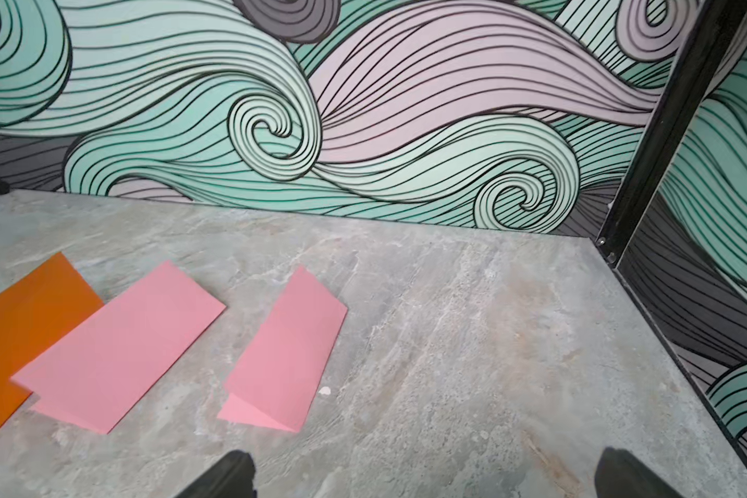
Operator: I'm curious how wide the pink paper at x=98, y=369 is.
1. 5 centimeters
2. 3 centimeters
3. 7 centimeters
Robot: 3.
